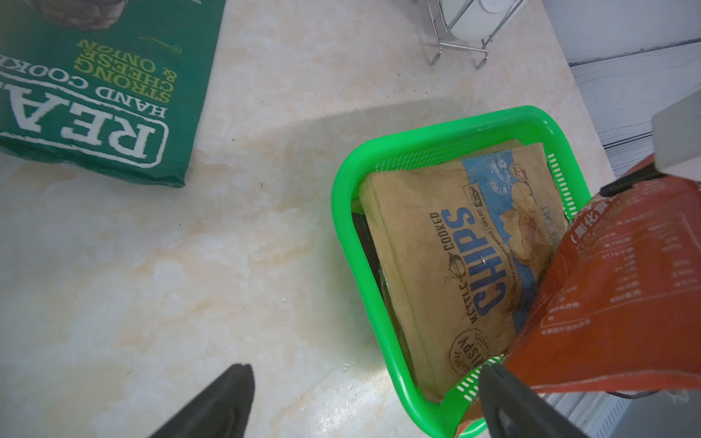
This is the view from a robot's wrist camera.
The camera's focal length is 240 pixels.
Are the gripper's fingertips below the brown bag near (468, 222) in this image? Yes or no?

yes

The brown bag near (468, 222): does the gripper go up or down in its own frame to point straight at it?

down

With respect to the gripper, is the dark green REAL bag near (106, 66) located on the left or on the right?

left

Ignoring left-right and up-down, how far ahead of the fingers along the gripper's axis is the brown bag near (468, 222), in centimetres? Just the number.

17.4

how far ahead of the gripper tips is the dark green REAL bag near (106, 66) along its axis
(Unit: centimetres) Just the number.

20.6

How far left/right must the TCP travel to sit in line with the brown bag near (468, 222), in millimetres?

right by 118

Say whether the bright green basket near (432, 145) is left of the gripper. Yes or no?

no

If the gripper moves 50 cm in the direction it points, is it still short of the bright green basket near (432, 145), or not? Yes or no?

no

